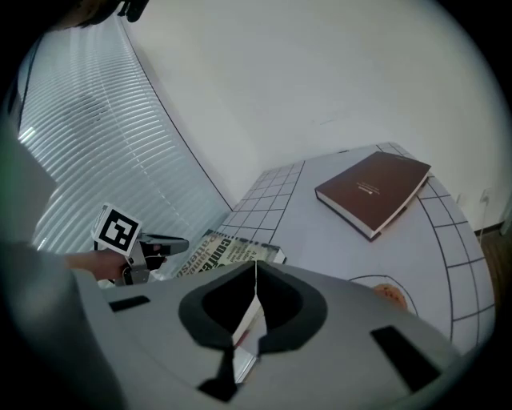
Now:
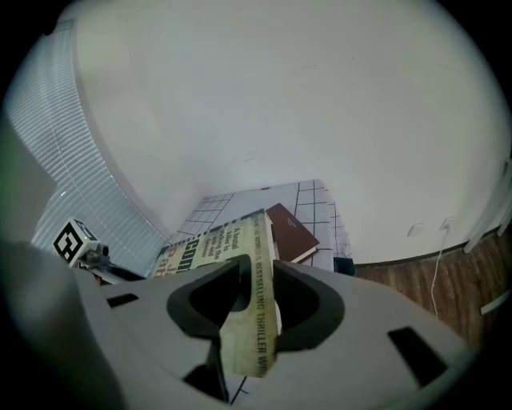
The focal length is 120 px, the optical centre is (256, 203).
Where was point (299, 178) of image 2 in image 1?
[377, 141]
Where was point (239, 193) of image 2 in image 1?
[313, 159]
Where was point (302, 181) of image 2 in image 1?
[379, 143]
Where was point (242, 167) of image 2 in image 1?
[320, 130]
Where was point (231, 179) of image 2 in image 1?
[305, 145]
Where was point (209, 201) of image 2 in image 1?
[274, 172]
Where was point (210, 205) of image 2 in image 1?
[280, 173]
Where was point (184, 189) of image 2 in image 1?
[247, 158]
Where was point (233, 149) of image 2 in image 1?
[313, 111]
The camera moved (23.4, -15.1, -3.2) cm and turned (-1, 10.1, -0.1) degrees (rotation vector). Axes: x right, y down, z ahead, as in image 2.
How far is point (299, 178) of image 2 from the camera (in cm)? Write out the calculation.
In image 1: (377, 141)
Lens distortion: too large to triangulate
Depth ≈ 40.6 cm
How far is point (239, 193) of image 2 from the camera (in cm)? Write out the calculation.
In image 1: (313, 159)
Lens distortion: too large to triangulate
Depth ≈ 53.3 cm
